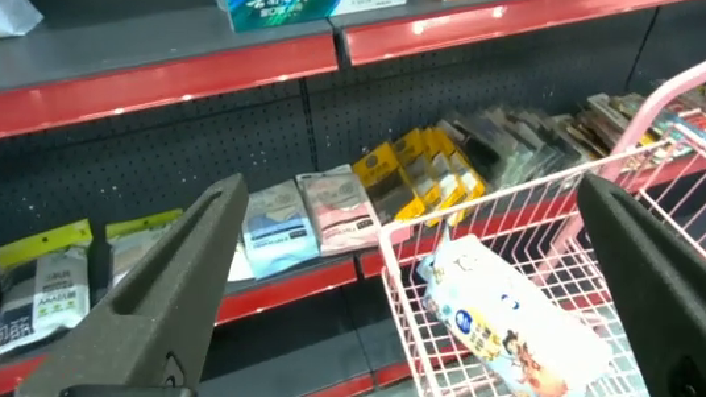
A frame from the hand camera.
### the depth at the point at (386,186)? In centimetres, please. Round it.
83 cm

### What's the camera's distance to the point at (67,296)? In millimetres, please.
718 mm

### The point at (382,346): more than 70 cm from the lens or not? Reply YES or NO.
YES

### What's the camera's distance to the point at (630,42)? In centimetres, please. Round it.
99 cm

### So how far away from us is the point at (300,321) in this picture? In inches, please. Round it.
44 in

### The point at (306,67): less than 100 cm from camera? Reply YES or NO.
YES

